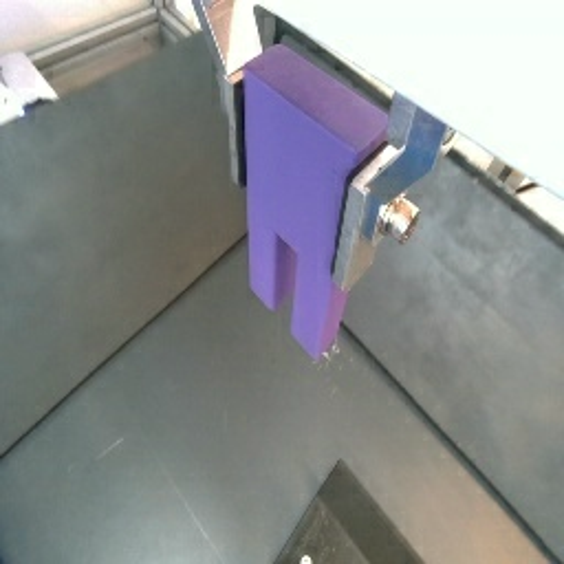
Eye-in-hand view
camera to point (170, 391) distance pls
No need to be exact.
It's roughly 40 cm from the lens.
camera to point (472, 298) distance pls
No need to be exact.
It's roughly 40 cm from the lens.
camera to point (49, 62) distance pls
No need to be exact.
It's roughly 69 cm from the lens.
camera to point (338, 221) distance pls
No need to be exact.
It's roughly 12 cm from the lens.
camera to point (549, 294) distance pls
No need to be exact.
It's roughly 37 cm from the lens.
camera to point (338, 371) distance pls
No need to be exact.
It's roughly 44 cm from the lens.
